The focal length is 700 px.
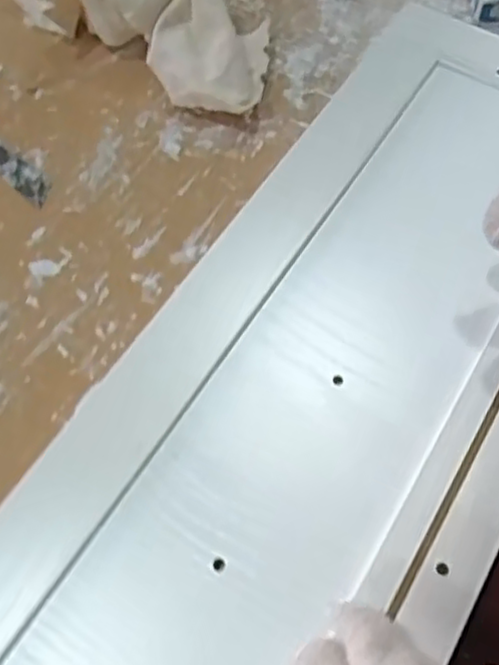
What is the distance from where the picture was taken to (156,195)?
38.3cm

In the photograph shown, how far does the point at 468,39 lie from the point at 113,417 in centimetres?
30.4

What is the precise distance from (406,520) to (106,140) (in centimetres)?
26.2

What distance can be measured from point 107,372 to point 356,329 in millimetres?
141

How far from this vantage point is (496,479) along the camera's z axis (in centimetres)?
30.3

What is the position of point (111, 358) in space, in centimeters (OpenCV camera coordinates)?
(-6.7, 1.2, 34.1)

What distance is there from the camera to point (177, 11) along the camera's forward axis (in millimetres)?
381

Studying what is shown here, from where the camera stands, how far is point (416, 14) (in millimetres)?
425

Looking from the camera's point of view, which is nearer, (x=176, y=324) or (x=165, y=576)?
(x=165, y=576)

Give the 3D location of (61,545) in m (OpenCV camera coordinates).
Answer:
(-0.078, 0.087, 0.299)

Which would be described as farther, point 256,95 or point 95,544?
point 256,95

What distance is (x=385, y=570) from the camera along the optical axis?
11.22 inches

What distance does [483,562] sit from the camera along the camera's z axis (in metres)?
0.29

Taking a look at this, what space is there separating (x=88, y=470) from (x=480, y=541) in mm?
167

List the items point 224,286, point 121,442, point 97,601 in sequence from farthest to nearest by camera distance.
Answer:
1. point 224,286
2. point 121,442
3. point 97,601

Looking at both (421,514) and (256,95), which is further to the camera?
(256,95)

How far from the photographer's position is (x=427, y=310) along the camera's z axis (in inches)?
15.65

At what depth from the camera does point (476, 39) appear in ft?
1.35

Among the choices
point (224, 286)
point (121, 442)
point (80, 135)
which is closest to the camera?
point (121, 442)

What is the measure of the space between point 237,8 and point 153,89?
0.09 metres

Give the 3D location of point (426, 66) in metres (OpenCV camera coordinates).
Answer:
(0.107, -0.161, 0.410)

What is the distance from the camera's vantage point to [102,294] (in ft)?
1.17
